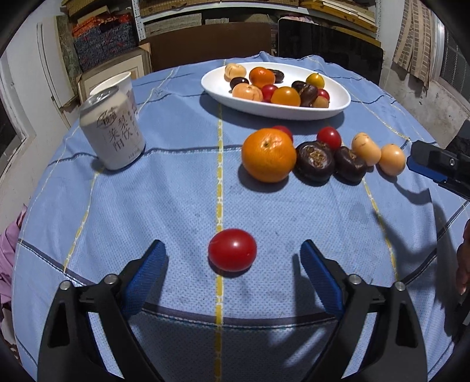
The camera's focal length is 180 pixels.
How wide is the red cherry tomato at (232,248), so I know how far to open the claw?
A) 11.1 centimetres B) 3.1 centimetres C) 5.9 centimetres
B) 3.1 centimetres
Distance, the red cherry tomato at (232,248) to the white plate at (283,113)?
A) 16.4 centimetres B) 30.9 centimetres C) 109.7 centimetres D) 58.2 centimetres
A) 16.4 centimetres
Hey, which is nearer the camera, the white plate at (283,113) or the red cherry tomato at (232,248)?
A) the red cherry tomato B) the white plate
A) the red cherry tomato
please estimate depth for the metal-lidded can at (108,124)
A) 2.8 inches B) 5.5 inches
B) 5.5 inches
